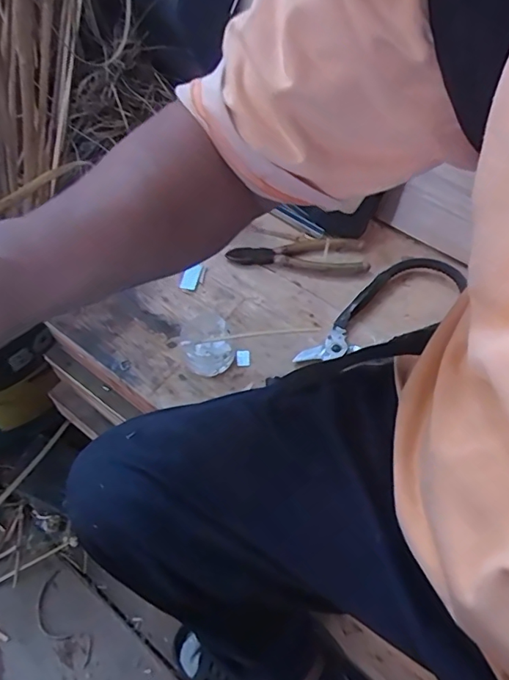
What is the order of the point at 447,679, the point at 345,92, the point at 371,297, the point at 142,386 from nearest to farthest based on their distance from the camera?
the point at 345,92, the point at 447,679, the point at 142,386, the point at 371,297

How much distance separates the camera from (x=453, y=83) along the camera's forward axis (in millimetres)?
242

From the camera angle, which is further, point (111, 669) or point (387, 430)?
point (111, 669)

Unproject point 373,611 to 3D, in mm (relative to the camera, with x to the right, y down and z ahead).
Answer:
(83, 190, 352)

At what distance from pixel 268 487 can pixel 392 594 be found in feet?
0.365

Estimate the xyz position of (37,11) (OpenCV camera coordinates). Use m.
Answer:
(-0.196, -0.297, 0.455)

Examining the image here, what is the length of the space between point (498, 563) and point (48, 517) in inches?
26.62

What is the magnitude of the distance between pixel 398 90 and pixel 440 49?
0.088 ft

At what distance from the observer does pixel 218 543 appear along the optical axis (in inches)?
14.40

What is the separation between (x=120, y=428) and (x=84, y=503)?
0.063 metres

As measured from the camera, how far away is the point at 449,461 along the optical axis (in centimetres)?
27.0

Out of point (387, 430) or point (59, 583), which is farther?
point (59, 583)

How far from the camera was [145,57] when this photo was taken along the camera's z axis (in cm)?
135.6

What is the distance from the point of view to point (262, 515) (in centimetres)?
37.0

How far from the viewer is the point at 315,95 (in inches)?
9.91

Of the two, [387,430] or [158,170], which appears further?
[387,430]

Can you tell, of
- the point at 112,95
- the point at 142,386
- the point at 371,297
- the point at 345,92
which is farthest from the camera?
the point at 112,95

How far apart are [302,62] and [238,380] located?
336 millimetres

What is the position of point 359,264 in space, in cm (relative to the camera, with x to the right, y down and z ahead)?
(12.5, -8.9, 59.9)

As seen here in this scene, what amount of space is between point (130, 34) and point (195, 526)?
1.320m

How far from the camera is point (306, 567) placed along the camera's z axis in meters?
0.367

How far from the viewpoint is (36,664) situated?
2.112ft

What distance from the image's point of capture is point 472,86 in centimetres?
23.1
